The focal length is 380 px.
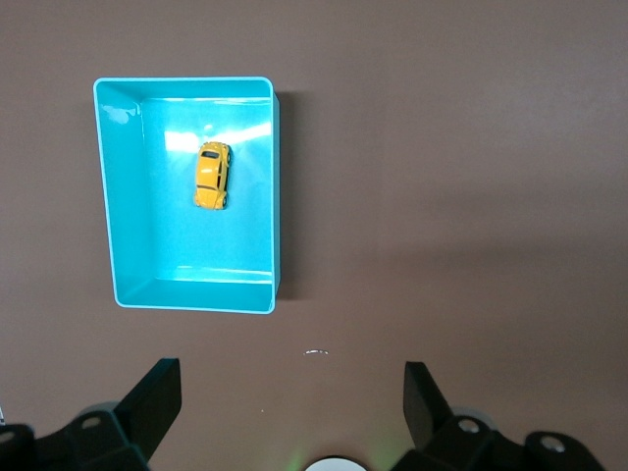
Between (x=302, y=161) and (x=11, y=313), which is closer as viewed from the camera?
(x=302, y=161)

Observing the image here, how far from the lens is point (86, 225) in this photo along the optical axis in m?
0.64

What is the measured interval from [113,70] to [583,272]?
0.81 metres

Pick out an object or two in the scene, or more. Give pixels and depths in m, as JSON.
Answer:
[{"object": "bin", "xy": [276, 196], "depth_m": 0.552}]

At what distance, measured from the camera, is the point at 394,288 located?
62.9 cm

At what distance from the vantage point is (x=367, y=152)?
1.923ft

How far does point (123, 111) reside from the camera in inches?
21.87

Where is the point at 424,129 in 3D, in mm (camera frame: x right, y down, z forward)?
(162, -167, 573)

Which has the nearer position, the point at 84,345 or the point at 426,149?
the point at 426,149

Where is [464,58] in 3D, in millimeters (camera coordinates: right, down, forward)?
(214, -263, 548)

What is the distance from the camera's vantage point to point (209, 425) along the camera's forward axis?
71.2 centimetres

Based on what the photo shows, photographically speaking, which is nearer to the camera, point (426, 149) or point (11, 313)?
point (426, 149)

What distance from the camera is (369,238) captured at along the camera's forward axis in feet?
2.02

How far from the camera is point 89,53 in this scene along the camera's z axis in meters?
0.58

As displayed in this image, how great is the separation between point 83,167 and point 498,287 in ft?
2.33

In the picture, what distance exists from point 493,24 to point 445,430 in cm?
60.1

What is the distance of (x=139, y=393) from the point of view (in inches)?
4.75

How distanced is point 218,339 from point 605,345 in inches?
25.79
